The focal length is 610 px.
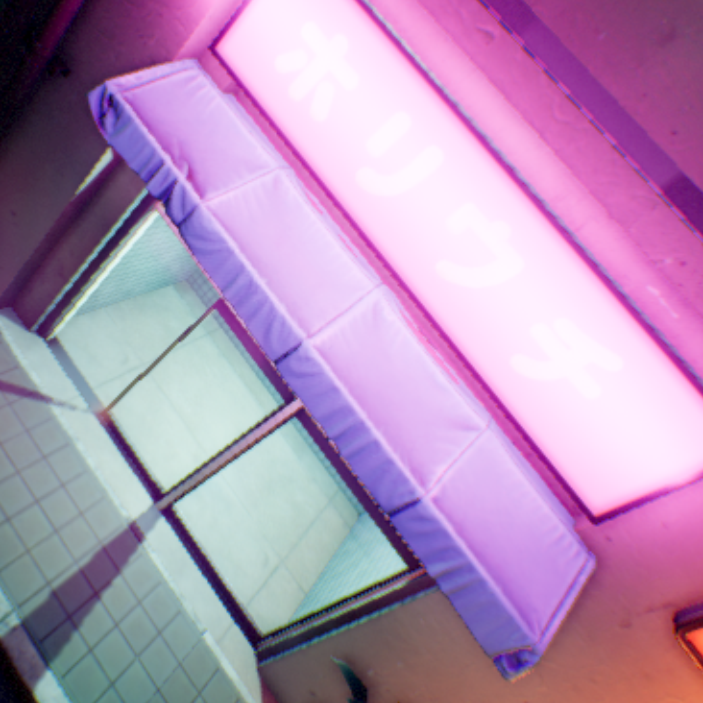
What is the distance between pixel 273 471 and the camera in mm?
8634

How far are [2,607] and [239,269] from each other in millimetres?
3609

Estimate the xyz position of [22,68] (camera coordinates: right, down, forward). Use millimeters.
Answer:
(-2917, -2514, 4862)

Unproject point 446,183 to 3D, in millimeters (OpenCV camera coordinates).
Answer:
(652, -1202, 4365)

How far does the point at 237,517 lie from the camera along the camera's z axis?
25.3 feet

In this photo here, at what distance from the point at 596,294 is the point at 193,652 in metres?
5.08

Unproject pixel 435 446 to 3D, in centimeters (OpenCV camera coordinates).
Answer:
(58, 66, 473)

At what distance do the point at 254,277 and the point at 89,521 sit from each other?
3.48 metres

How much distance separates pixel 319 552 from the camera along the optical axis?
848 centimetres

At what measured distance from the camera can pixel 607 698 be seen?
17.7ft

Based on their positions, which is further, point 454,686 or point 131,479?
point 131,479

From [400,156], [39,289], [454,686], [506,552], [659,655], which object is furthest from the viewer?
[39,289]

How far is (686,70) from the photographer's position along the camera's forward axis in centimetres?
363

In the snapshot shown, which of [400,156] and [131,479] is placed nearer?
[400,156]

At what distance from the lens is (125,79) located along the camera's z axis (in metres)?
4.46

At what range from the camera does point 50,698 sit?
5.14 meters

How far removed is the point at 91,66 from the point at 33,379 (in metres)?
3.44

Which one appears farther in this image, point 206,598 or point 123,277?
point 123,277

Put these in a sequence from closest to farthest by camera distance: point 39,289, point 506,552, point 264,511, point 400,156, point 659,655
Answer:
point 400,156, point 506,552, point 659,655, point 39,289, point 264,511

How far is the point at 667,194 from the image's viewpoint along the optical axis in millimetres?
3870

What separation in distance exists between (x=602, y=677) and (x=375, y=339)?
3.10 m

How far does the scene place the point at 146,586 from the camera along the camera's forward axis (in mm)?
6309

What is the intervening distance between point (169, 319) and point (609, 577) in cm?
613
